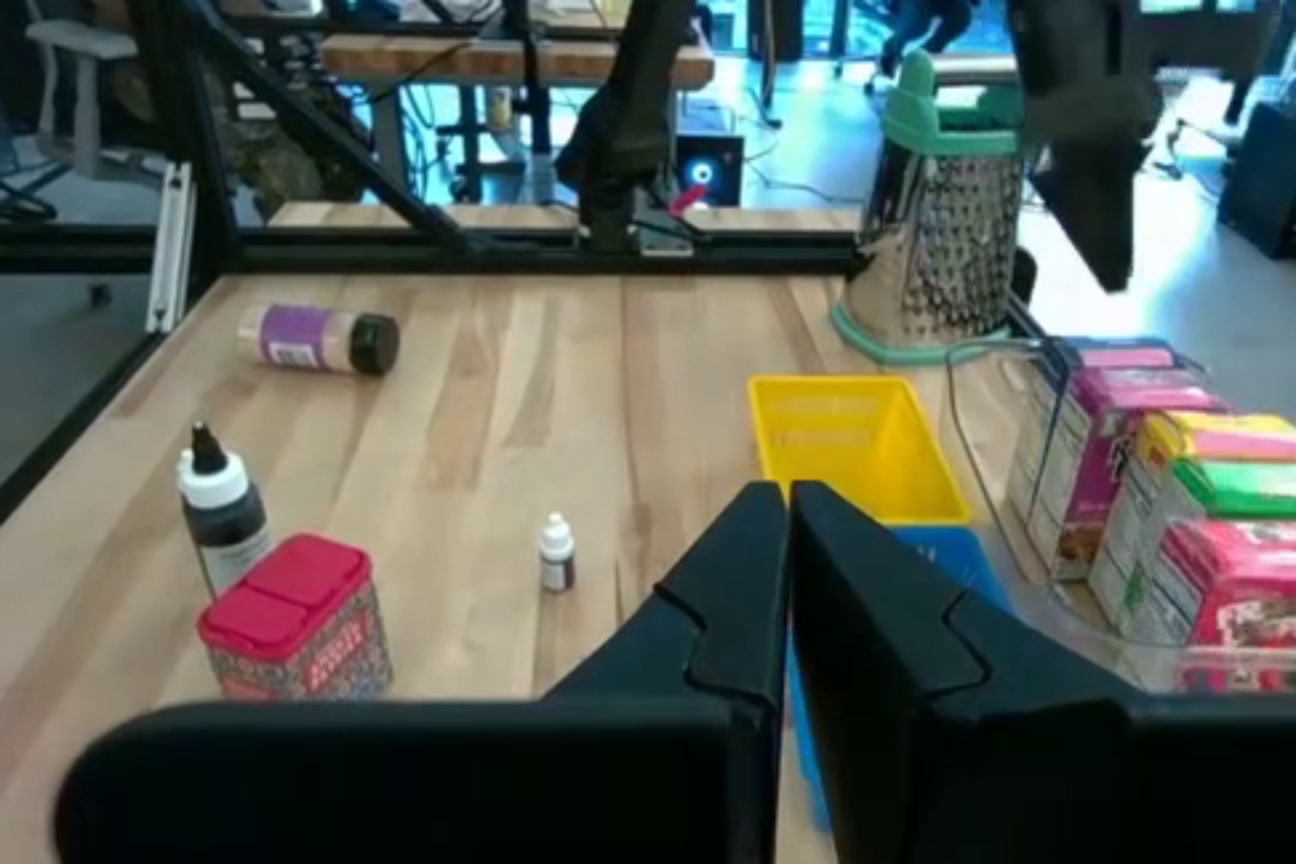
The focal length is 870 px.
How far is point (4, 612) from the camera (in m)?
0.450
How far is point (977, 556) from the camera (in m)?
0.453
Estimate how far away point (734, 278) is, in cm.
86.1
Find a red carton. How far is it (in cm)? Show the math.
Location: (294, 638)
Edges: (198, 620), (379, 616)
Size in the image = √((379 − 198)² + (620 − 616)²) = 181 px
Physical size ≈ 7.5 cm
Depth = focal length × physical size / size in the image = 870 × 7.5 / 181 = 36.0 cm
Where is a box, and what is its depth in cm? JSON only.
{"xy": [1113, 396], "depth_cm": 46.6}
